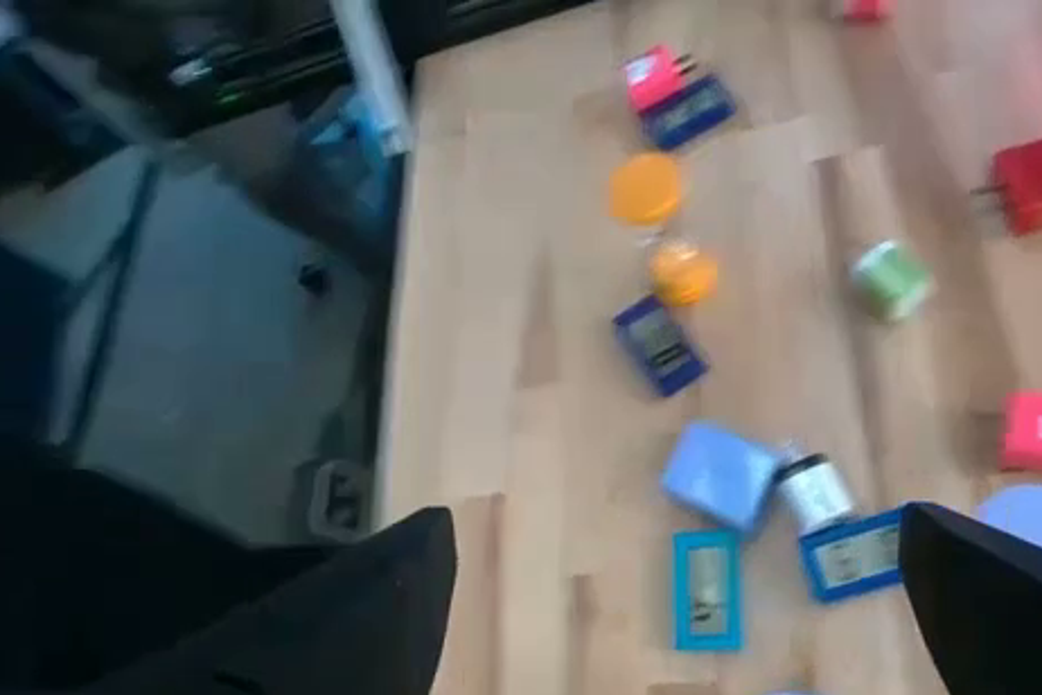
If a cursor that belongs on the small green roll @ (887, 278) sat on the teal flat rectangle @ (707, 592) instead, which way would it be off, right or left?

left

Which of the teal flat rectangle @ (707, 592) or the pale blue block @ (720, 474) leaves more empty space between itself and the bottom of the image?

the pale blue block

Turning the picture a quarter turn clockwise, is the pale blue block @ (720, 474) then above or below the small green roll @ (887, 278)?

above

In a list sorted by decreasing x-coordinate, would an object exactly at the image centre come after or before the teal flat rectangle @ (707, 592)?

after

